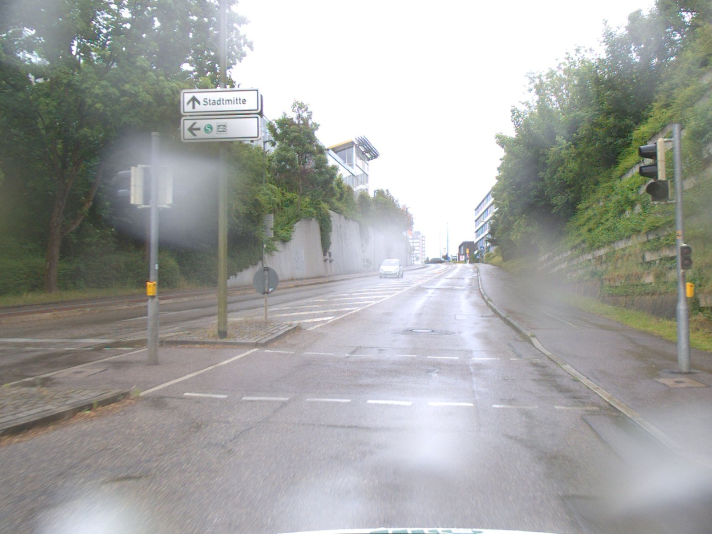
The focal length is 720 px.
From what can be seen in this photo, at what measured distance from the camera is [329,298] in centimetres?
2953

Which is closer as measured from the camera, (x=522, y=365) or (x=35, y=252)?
(x=522, y=365)

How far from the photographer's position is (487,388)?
881cm

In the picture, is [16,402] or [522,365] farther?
[522,365]

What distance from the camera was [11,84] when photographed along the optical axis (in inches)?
889

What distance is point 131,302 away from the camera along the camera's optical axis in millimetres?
24033

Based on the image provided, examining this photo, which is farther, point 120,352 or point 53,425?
point 120,352

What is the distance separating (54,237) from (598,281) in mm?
22269

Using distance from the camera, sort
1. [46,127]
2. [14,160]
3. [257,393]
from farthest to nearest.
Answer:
1. [14,160]
2. [46,127]
3. [257,393]

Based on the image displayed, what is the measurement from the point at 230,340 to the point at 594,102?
873 inches

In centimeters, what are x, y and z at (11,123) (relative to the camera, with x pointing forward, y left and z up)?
(2630, 1232, 489)

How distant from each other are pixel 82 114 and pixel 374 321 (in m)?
15.1

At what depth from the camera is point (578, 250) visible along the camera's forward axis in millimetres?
31212

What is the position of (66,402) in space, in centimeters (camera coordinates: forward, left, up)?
(715, 282, -126)

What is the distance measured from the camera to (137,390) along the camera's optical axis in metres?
8.33

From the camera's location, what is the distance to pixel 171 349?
12.8 m

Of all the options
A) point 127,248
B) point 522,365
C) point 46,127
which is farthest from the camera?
point 127,248

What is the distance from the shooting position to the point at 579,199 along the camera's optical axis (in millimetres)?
36366

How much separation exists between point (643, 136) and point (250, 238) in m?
22.7

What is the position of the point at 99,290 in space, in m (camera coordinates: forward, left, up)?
(29.58, 10.37, -0.91)

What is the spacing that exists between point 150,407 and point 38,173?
1084 inches

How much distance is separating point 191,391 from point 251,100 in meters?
6.53

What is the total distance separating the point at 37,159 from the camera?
1182 inches
